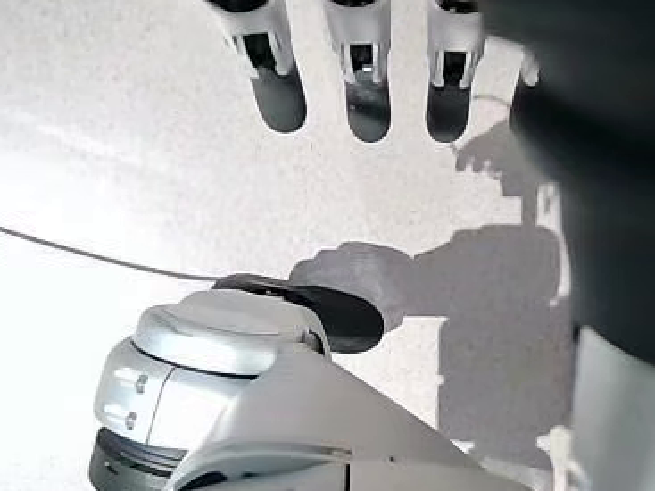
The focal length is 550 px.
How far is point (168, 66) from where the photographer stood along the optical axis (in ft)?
2.06

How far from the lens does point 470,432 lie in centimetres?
66.3

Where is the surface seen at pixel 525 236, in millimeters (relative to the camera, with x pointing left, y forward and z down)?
(-260, 693, -12)

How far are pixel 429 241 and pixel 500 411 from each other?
0.780 feet

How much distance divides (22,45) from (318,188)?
32.1cm

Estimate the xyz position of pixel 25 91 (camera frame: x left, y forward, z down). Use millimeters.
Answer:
(296, 613, -151)

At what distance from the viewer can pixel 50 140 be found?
2.009 feet

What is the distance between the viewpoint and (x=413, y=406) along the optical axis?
0.66m

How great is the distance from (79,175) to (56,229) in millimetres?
59

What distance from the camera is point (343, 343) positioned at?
24.52 inches

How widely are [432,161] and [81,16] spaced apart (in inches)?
15.85

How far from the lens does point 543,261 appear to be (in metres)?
0.69

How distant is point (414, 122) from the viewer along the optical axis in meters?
0.68

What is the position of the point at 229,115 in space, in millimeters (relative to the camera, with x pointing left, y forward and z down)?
(104, 637, -142)

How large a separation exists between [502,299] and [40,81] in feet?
1.85

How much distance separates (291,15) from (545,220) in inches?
15.73

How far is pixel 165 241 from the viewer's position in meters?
0.62

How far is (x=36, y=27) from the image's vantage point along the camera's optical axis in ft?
2.03
